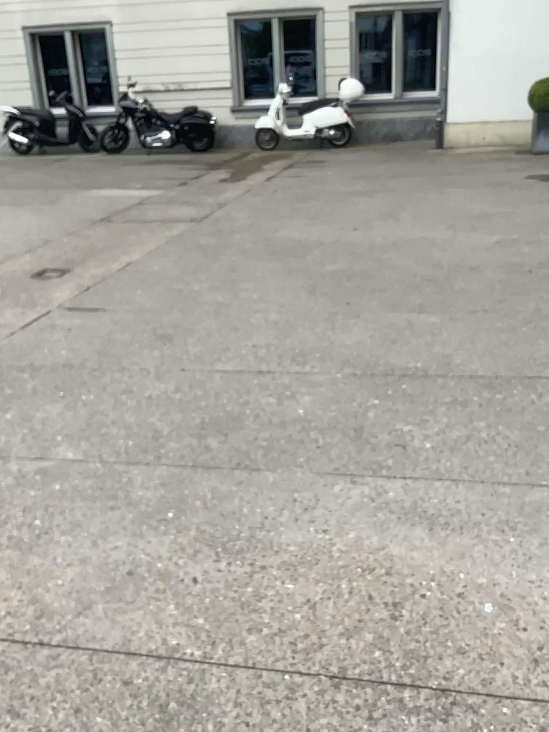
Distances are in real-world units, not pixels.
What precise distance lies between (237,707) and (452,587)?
0.79 m

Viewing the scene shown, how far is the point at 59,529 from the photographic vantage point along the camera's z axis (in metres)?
2.87

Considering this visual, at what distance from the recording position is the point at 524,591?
235 centimetres

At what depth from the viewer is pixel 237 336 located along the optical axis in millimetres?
4823

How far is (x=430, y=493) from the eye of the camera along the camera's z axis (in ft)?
9.66

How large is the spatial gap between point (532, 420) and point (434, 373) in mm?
723

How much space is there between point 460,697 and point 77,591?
124 cm

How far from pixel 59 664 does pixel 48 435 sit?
1625mm

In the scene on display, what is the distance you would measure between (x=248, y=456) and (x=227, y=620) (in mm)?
1069

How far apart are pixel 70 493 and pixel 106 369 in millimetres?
1407

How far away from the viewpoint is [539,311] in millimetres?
4960

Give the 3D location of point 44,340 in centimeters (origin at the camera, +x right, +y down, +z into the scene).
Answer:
(-147, -16, 499)

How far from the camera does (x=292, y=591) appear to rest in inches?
95.7

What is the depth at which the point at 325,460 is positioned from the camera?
10.7 ft

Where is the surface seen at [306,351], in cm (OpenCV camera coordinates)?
(19, -8, 452)

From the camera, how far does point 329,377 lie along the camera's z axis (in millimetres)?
4131

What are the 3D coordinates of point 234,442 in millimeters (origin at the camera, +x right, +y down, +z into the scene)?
(-180, 341, 3465)

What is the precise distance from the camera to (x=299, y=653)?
2.16m
